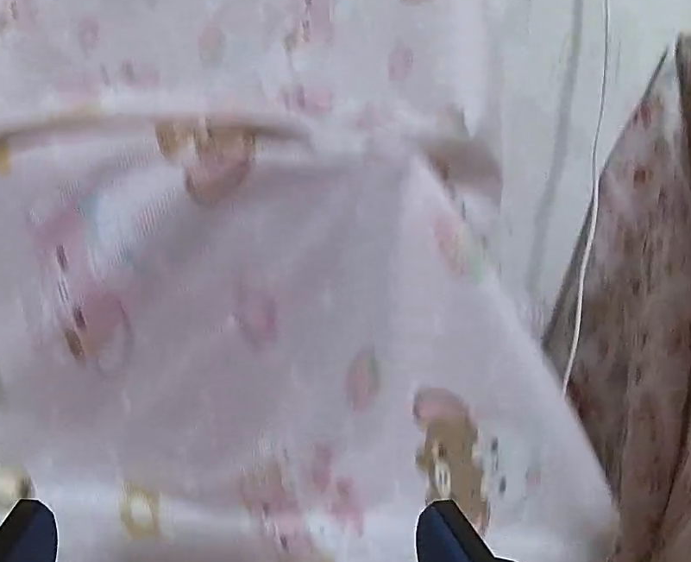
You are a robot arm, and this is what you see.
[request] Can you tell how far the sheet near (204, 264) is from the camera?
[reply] 0.213 meters
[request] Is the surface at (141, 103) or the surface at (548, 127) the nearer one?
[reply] the surface at (141, 103)
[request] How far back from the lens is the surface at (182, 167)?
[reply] 0.199 meters
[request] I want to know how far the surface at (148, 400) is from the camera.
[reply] 0.234 meters
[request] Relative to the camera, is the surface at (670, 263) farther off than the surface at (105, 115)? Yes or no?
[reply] yes
